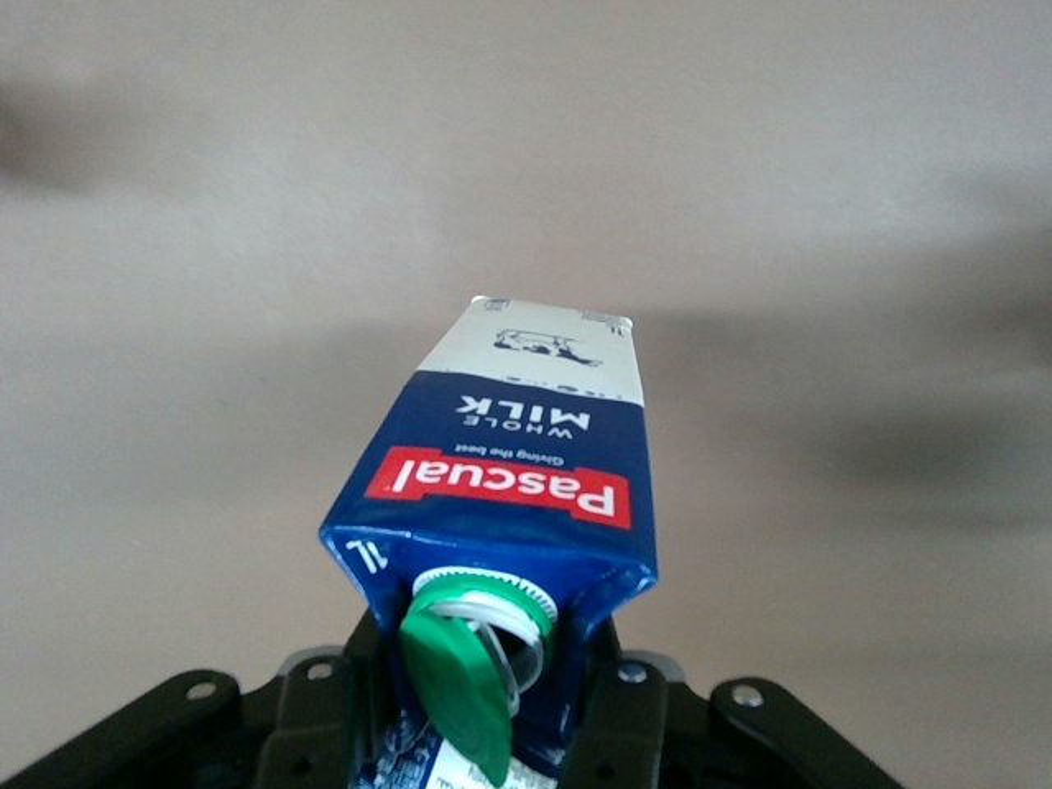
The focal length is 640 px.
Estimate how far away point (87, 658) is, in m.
0.58
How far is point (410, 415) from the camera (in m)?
0.17
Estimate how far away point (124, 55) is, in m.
0.47
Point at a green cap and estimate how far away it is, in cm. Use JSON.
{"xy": [462, 673], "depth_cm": 12.2}
